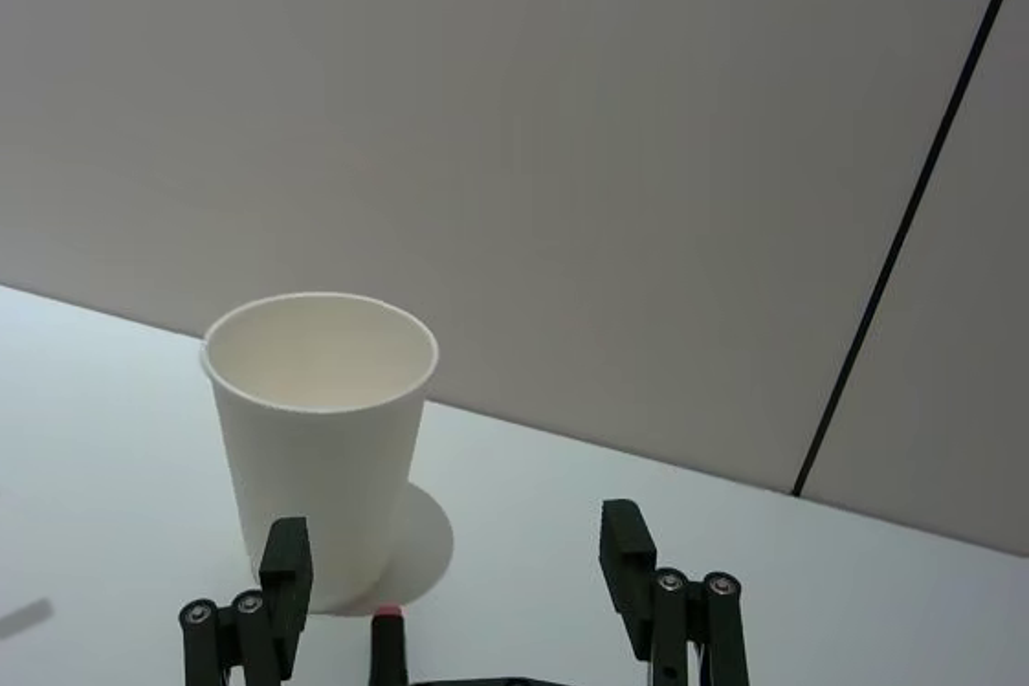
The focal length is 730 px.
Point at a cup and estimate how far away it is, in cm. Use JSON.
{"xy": [323, 433], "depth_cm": 23.4}
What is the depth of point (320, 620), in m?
0.288
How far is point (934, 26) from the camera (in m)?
0.265
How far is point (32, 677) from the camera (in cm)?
26.0
